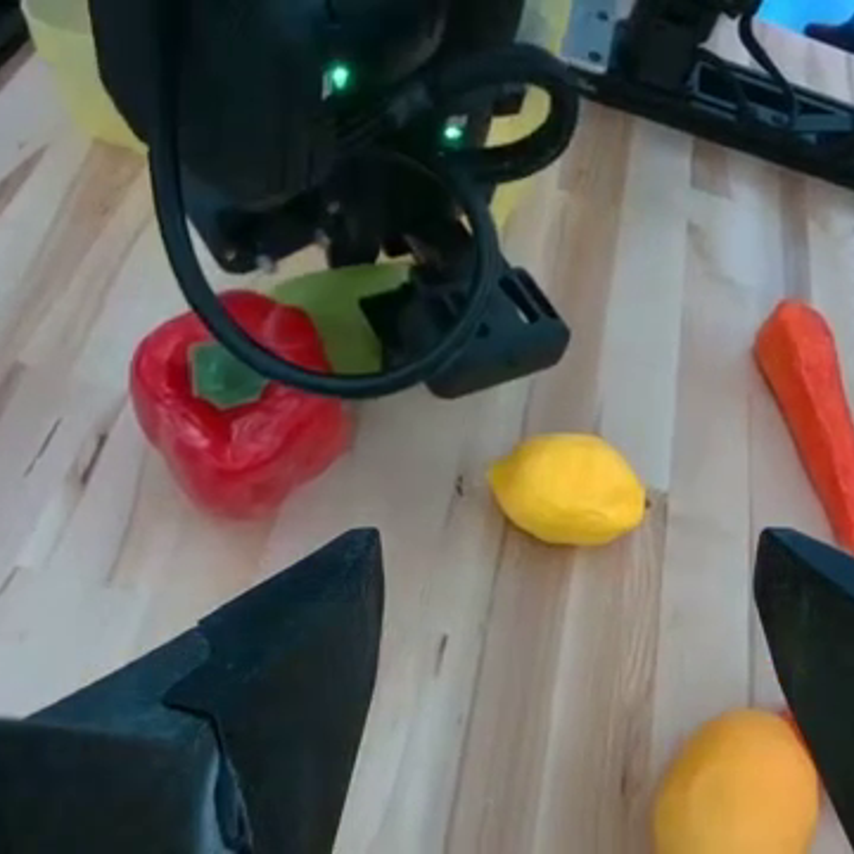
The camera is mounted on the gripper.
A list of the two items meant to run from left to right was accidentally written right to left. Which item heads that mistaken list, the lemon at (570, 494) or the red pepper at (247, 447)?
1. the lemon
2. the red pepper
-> 1.
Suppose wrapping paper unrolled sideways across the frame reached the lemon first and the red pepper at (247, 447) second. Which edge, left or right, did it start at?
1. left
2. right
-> 2.
